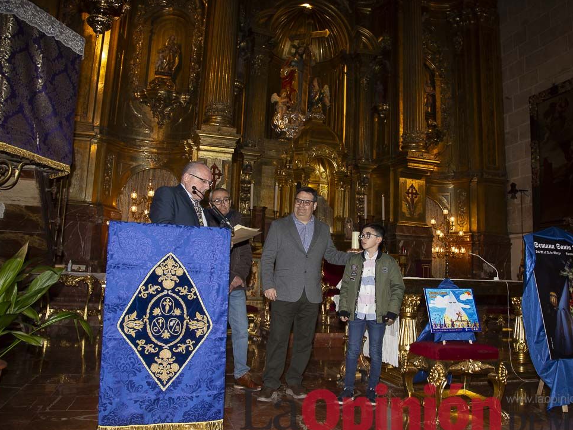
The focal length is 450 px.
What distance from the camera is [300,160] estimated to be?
1126 centimetres

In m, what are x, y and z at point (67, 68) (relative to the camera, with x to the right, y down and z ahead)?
(-1.95, -1.30, 4.06)

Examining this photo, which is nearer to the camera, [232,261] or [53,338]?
[232,261]

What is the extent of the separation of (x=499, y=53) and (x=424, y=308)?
9.00 m

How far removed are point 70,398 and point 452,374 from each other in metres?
2.96

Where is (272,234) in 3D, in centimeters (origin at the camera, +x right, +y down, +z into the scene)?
(-12, 16, 377)

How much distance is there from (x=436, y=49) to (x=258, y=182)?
6.67 m

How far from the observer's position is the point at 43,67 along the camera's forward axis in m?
3.76

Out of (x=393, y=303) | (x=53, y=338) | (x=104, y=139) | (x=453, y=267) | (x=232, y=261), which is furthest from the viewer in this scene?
(x=453, y=267)

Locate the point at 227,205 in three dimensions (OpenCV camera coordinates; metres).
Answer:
(-0.55, -0.09, 4.22)

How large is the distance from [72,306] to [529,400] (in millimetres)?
6561

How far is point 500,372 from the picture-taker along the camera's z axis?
3.49m

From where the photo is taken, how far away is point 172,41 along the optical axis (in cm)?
1095

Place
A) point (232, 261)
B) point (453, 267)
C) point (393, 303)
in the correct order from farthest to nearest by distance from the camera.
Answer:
point (453, 267) > point (232, 261) > point (393, 303)

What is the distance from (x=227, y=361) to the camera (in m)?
5.19

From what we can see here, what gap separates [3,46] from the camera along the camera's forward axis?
3.47 meters

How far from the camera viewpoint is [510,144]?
12199 millimetres

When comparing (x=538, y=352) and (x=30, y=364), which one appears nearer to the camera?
(x=538, y=352)

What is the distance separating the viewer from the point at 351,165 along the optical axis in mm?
11921

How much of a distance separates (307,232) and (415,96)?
877 centimetres

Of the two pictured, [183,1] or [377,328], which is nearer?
[377,328]

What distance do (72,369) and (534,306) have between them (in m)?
4.17

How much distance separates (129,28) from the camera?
35.4ft
